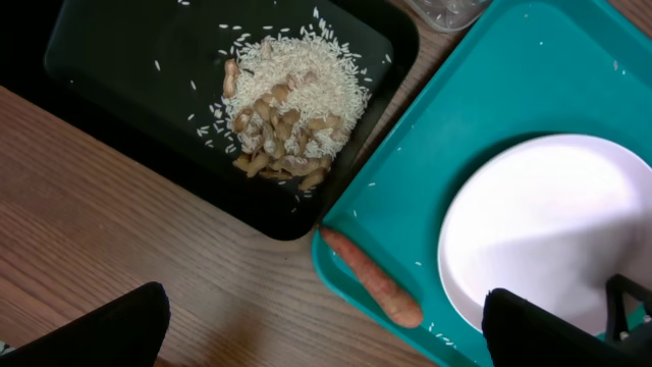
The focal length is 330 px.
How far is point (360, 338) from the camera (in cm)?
32.0
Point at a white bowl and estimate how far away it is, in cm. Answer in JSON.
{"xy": [546, 229], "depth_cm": 28.3}
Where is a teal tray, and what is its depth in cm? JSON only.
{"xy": [528, 83], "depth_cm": 26.0}
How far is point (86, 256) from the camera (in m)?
0.31
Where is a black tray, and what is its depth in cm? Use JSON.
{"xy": [100, 86], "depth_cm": 27.0}
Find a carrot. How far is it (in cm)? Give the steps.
Location: (401, 309)
Edges: (322, 228), (418, 325)
Size in the image = √((418 - 322)² + (325 - 228)²) = 136 px
True size ≈ 11.9 cm
Depth = focal length · true size / size in the image = 330 · 11.9 / 136 = 28.9 cm
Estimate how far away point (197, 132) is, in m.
0.28
